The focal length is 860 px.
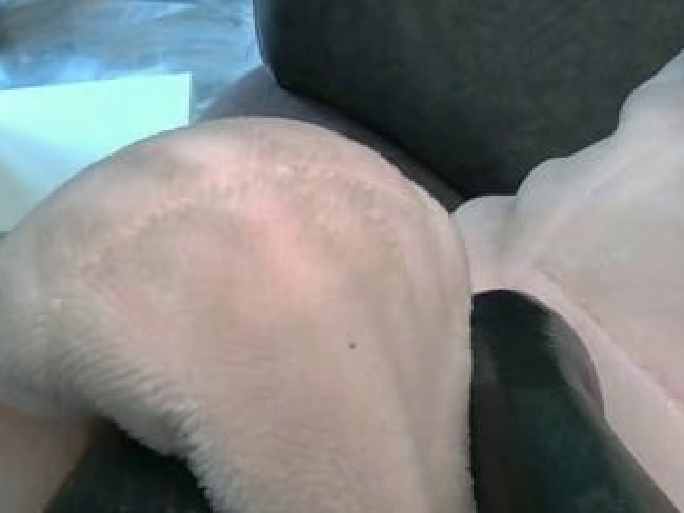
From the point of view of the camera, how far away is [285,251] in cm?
6.6

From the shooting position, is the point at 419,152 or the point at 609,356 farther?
the point at 419,152

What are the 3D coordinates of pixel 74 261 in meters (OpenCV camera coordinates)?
(-0.021, 0.000, 0.064)

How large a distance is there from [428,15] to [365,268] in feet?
1.535

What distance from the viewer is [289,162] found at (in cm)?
7.1

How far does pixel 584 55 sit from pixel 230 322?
479 mm

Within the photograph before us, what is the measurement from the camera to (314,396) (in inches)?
2.44

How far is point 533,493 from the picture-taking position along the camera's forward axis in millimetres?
60

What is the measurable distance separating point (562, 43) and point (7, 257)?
1.554 ft

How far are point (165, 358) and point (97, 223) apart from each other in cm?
1.3

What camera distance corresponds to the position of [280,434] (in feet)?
0.197

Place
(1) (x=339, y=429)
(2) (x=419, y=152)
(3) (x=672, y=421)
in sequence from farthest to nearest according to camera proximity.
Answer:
(2) (x=419, y=152), (3) (x=672, y=421), (1) (x=339, y=429)

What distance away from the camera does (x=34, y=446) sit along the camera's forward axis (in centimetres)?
8.1

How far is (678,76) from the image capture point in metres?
0.159

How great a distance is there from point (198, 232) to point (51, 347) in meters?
0.014

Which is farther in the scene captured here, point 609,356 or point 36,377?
point 609,356

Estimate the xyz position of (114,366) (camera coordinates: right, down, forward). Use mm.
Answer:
(-16, 8, 60)

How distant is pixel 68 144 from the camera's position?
0.954 metres

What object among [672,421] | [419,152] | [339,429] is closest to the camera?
[339,429]

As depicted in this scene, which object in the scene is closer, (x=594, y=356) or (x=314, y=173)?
(x=314, y=173)

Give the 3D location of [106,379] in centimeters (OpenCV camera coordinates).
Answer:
(-1.7, 0.9, 6.0)

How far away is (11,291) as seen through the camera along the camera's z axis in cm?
6.7
